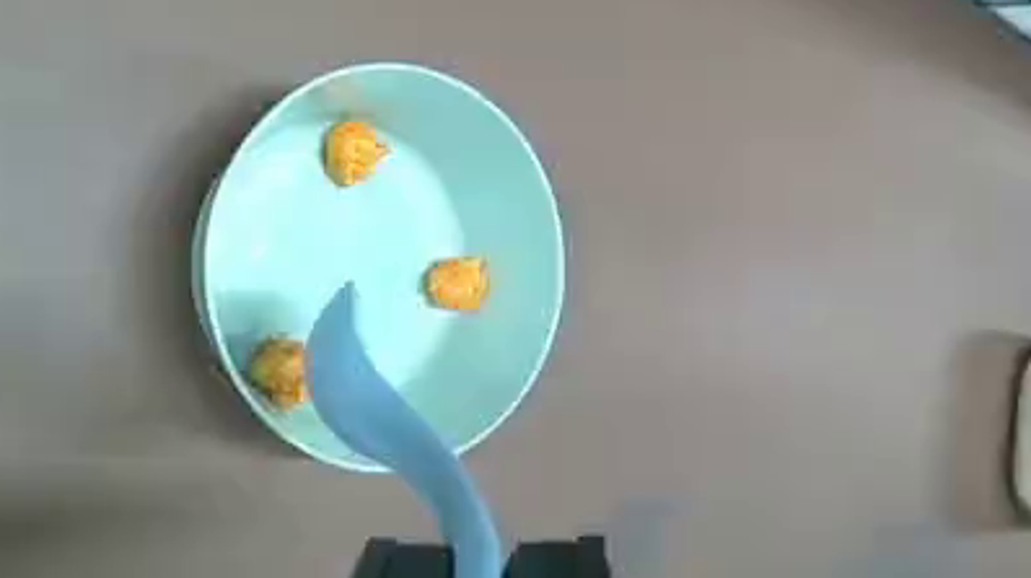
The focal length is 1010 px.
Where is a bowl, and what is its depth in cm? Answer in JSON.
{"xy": [457, 187], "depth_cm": 34.5}
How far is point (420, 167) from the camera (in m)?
0.34
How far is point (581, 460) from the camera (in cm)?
39.9
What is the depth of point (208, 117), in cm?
30.2
